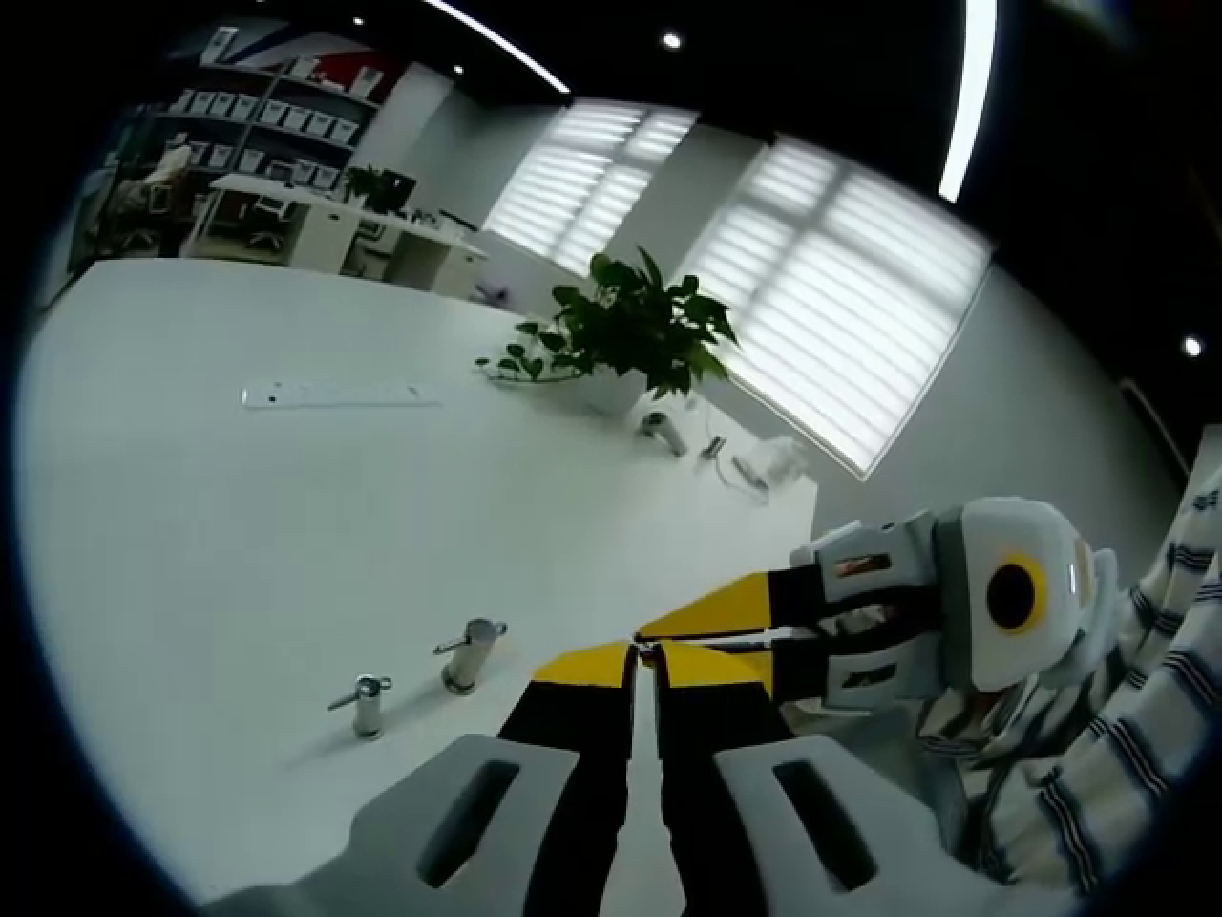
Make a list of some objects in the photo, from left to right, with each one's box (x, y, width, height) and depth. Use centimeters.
white desk: [183, 174, 304, 124]; 256.6 cm
clear plastic ruler: [242, 380, 199, 29]; 37.1 cm
grey metal cylinder: [328, 674, 63, 65]; 13.4 cm
green potted plant: [344, 166, 42, 40]; 190.1 cm
office chair: [344, 220, 42, 57]; 294.0 cm
black computer monitor: [367, 170, 49, 42]; 232.2 cm
grey metal cylinder: [433, 619, 75, 76]; 20.3 cm
green potted plant: [475, 248, 262, 167]; 78.3 cm
white window blind: [485, 101, 210, 174]; 303.7 cm
white window blind: [685, 139, 304, 335]; 211.7 cm

